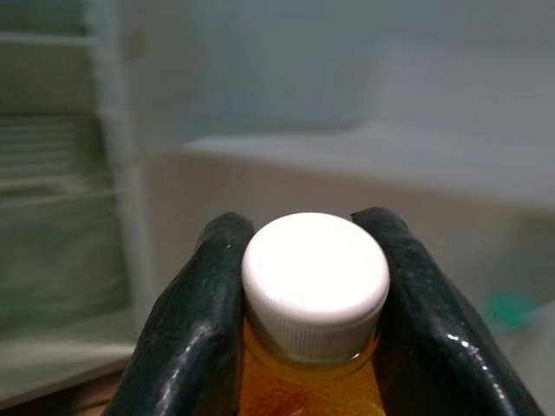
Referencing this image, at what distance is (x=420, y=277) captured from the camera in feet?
0.209

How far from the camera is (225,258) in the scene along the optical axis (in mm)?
67

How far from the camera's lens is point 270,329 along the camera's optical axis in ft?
0.205

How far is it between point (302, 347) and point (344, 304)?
1.1 cm

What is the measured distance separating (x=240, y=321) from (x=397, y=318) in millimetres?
28

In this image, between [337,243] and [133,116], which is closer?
[337,243]

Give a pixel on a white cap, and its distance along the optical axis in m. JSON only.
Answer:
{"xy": [313, 275], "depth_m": 0.063}

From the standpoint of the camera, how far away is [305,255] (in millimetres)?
66

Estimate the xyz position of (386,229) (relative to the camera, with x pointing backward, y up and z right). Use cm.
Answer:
(-7.6, -0.5, 2.4)

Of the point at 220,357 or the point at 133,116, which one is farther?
the point at 133,116

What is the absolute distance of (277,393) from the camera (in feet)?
0.231

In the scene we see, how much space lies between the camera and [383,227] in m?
0.077

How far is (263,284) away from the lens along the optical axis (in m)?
0.062

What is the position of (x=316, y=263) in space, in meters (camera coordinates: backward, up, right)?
(-0.065, -0.011, 0.008)

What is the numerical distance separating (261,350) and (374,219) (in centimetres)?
3.8

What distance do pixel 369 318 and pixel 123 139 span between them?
29.5 cm

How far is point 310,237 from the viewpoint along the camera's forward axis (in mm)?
70
